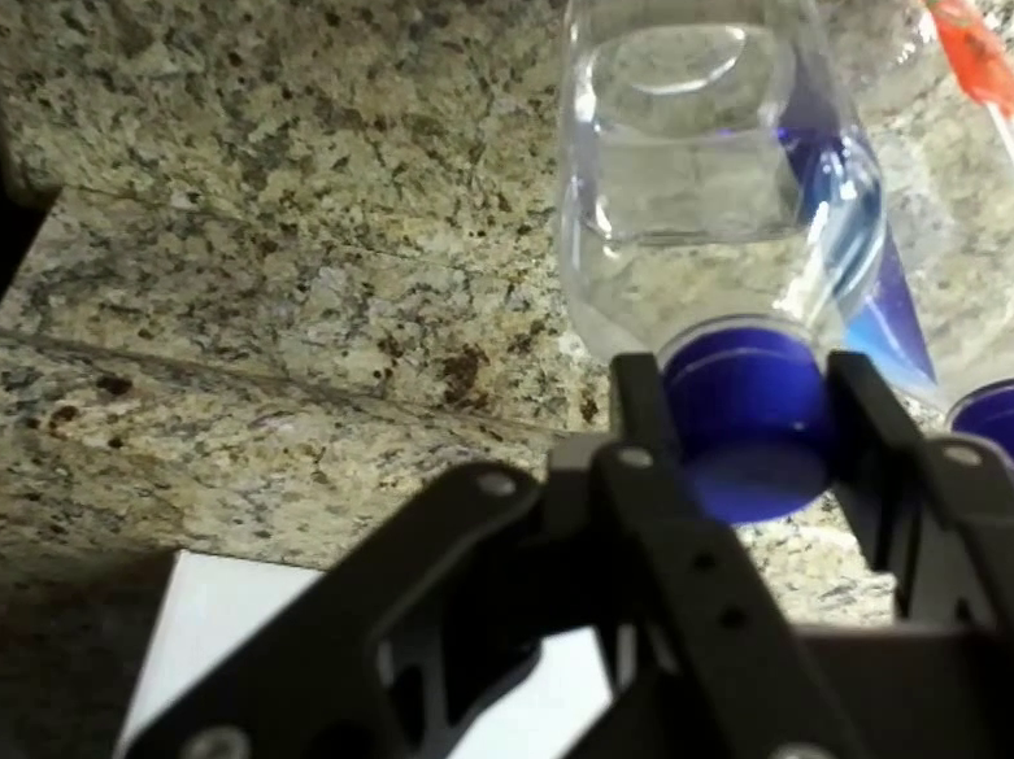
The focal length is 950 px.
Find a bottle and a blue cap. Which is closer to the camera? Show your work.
Bottle: pixel (722, 228), depth ≈ 18.2 cm
Blue cap: pixel (745, 393), depth ≈ 15.6 cm
Compare the depths: 15.6 < 18.2
Answer: blue cap
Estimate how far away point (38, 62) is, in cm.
34.1
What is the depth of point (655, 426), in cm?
14.0
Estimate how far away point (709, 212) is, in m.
0.18
